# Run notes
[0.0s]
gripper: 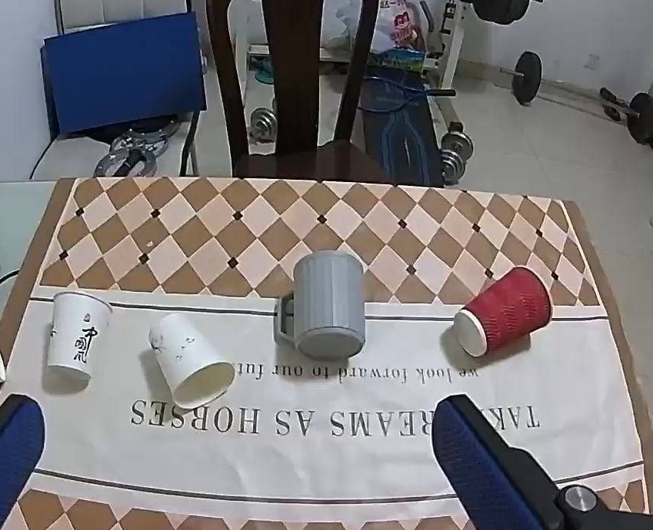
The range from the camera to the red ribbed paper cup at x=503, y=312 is 21 inches.
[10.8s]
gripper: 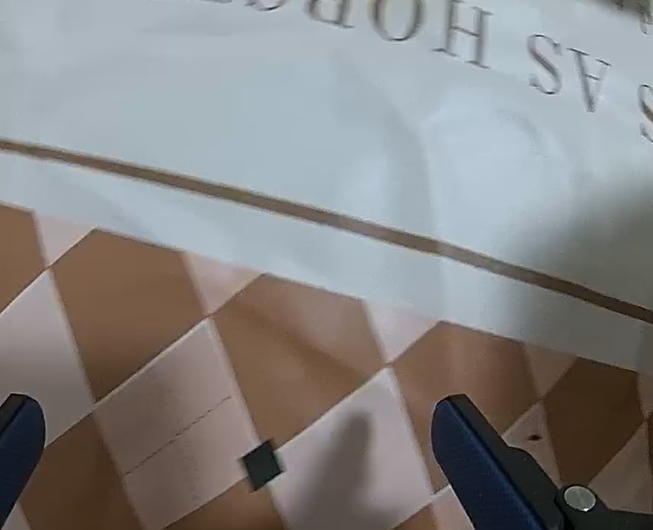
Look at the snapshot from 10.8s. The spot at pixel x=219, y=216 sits 6 inches from the camera.
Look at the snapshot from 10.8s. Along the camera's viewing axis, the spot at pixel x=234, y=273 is 6 inches out.
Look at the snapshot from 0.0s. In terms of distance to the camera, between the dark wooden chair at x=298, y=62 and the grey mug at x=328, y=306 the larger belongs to the dark wooden chair.
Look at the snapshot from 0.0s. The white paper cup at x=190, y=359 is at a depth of 18 inches.
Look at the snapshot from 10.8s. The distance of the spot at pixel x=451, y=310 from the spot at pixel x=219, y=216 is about 3 inches.
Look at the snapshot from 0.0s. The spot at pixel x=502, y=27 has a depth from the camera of 87 inches.
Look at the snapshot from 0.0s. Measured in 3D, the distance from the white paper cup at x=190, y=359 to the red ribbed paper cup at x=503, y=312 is 14 inches.
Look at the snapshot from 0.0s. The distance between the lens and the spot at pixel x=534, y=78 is 90 inches.
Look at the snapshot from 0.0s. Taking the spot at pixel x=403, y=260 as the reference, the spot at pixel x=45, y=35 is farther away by 15 inches.
